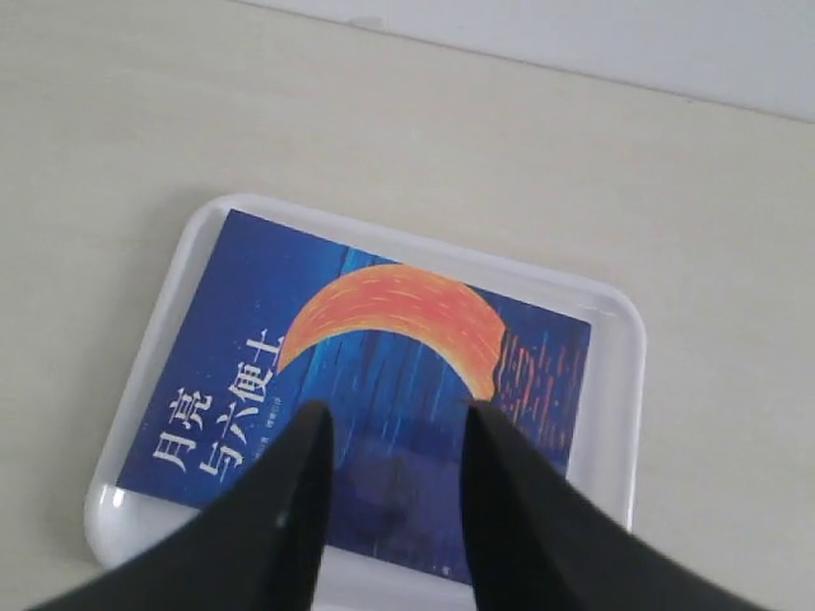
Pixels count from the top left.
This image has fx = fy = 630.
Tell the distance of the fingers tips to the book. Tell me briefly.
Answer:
Estimated at 21.0cm.
